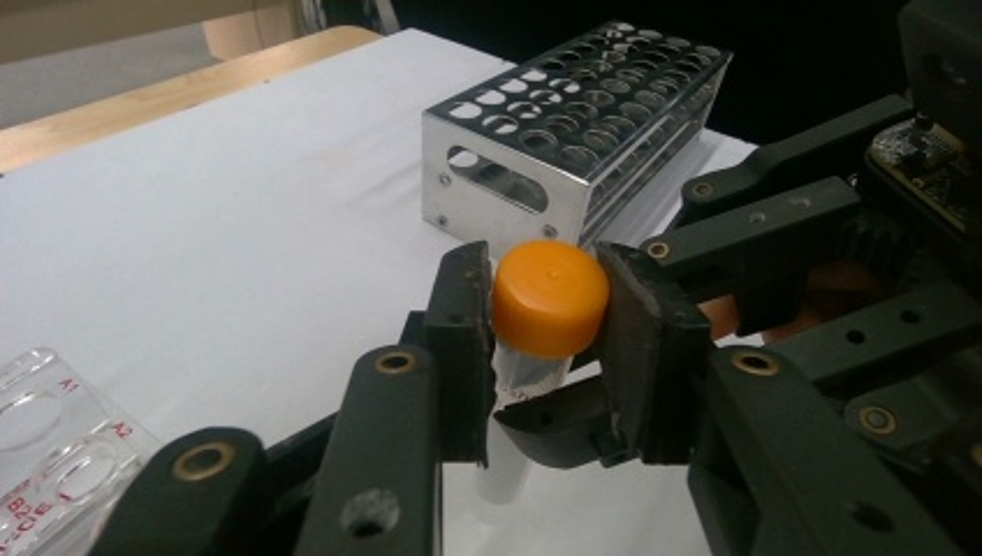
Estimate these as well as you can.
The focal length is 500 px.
Input: if the fingers only open to 4 centimetres, is the orange cap near x=550, y=295 narrow enough for them? Return a boolean.
Output: True
Input: When the perforated metal rack near x=550, y=142 is moved to the orange cap near x=550, y=295, is the motion up or down in the image?
Output: down
Input: Does the orange cap near x=550, y=295 have to move farther from or closer to the camera to get to the perforated metal rack near x=550, y=142?
Output: farther
